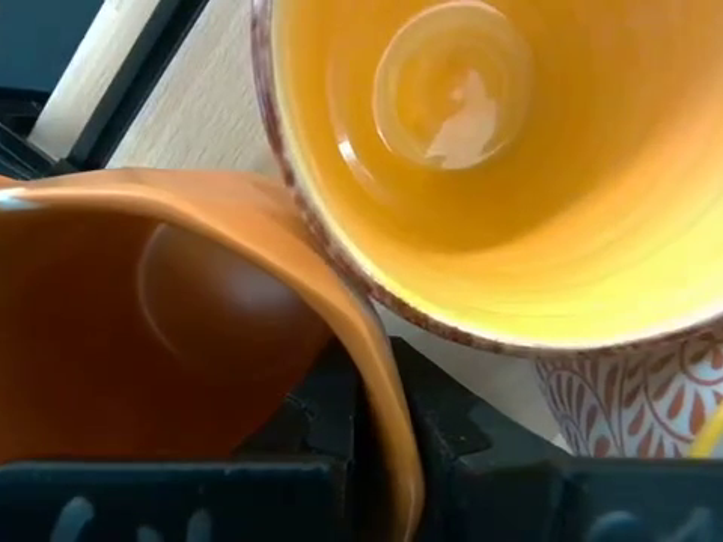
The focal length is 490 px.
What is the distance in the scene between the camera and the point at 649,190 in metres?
0.093

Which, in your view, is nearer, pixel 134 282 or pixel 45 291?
pixel 45 291

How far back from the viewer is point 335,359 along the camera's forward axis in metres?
0.091

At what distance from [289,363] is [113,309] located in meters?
0.054

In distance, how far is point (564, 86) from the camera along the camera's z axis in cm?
12.4

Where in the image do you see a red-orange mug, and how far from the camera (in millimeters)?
(70, 347), 126 millimeters

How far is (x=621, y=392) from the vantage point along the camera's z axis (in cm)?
9.3

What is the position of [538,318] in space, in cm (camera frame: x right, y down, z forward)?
(2.7, 0.7, 7.8)

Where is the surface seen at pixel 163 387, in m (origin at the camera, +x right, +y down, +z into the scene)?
(-0.060, 0.035, 0.144)

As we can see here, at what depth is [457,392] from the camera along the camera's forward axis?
0.078 m

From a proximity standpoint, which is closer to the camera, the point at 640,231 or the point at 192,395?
the point at 640,231

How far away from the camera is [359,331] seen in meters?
0.071

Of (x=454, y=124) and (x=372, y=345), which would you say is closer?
(x=372, y=345)

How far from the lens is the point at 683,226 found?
83 millimetres

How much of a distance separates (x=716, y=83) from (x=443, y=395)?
7.2cm

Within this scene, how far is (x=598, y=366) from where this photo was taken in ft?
0.335

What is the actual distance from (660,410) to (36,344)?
136 millimetres

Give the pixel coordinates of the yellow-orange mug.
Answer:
(523, 166)

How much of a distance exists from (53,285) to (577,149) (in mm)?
131
